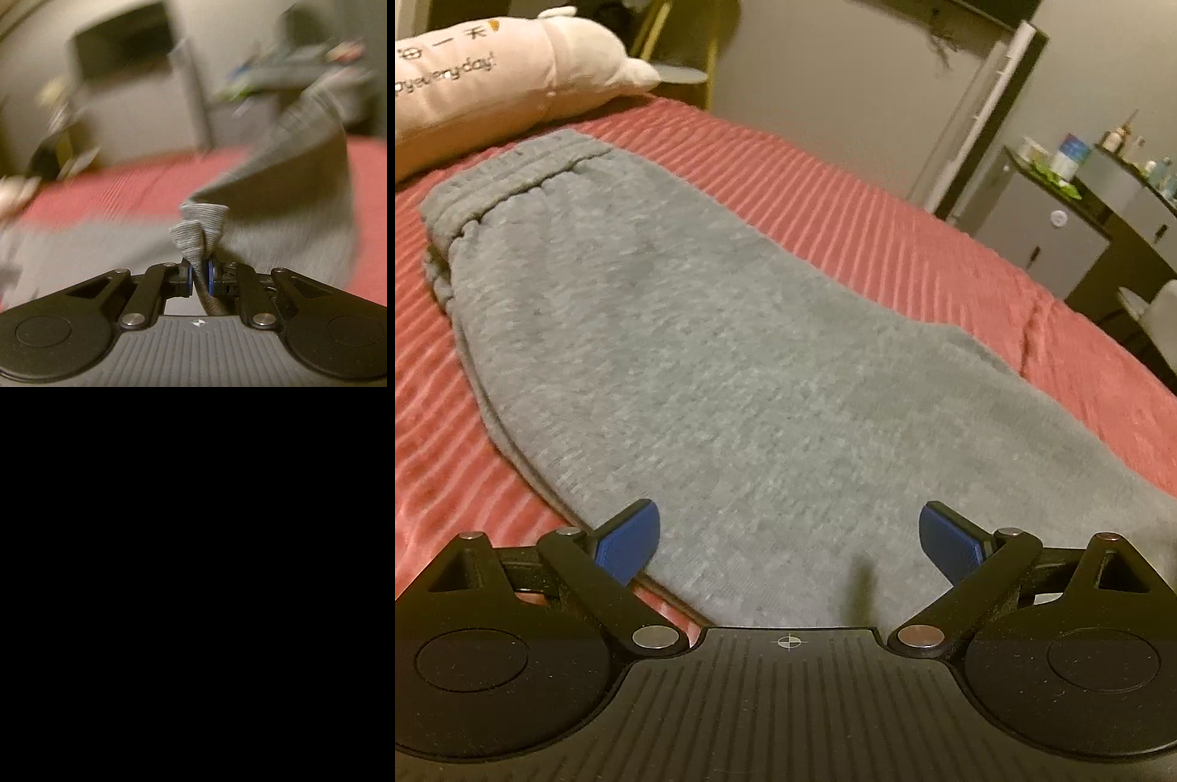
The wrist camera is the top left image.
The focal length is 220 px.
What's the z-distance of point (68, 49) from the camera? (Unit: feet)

4.9 ft

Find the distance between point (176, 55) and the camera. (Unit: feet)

5.1 ft

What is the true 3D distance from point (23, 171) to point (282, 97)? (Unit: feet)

9.4 ft

